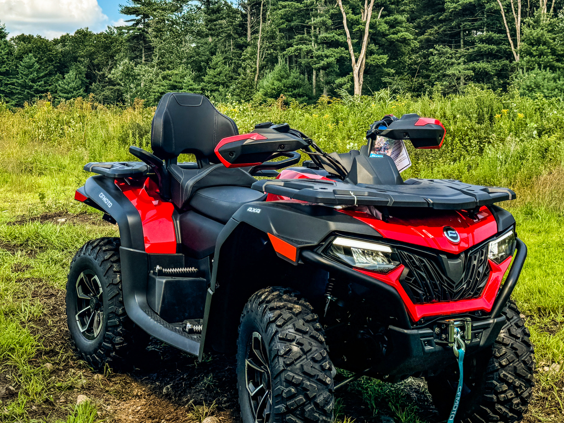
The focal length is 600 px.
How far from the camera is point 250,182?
3070 mm

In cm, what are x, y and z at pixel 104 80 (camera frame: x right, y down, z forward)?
(-1847, -1369, 6102)

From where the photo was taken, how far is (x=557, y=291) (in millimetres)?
4322

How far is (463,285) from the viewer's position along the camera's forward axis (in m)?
2.09

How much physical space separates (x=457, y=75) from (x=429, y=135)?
114 ft

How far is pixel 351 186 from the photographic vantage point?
2065 mm

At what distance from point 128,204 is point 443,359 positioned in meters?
1.77

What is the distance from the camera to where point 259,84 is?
120 feet

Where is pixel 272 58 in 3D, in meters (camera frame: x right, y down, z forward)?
(-0.65, -9.95, 38.83)

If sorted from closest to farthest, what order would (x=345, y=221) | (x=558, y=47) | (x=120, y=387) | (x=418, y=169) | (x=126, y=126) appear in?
(x=345, y=221) → (x=120, y=387) → (x=418, y=169) → (x=126, y=126) → (x=558, y=47)

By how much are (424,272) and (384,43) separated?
114 ft

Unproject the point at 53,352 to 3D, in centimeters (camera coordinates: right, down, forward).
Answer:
(-129, 80, 339)

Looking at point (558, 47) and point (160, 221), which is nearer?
point (160, 221)

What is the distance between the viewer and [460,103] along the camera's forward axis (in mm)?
9307

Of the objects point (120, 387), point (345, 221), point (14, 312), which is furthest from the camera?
point (14, 312)

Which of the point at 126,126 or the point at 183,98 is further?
the point at 126,126

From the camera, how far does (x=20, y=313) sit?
12.6 ft

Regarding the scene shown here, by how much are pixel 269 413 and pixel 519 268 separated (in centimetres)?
103

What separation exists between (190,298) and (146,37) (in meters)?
47.6

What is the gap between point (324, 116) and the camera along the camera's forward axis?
10358 mm

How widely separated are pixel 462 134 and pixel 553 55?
84.3ft

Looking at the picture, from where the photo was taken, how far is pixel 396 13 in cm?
3519

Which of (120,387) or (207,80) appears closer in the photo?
(120,387)
